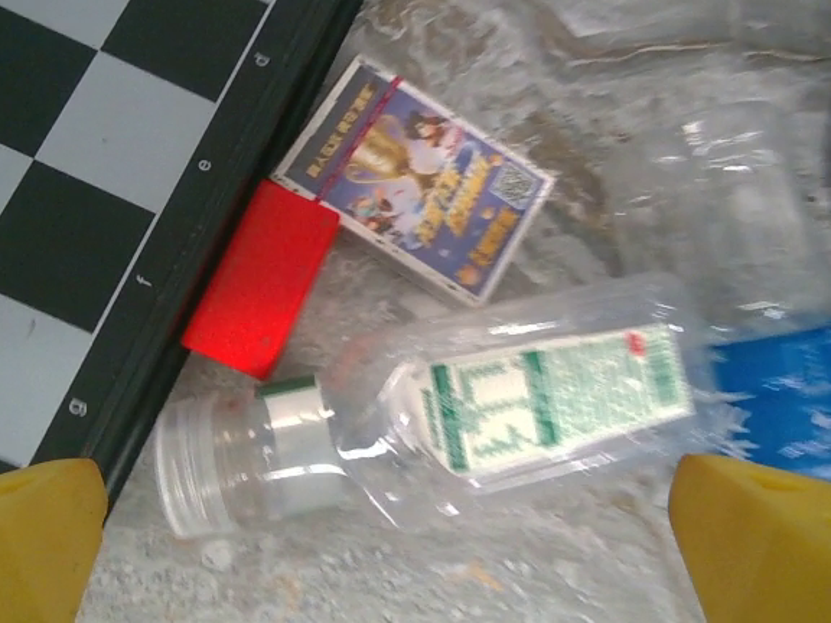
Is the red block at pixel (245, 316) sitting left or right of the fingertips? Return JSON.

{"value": "left"}

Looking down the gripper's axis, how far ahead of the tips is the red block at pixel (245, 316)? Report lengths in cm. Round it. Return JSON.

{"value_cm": 9}

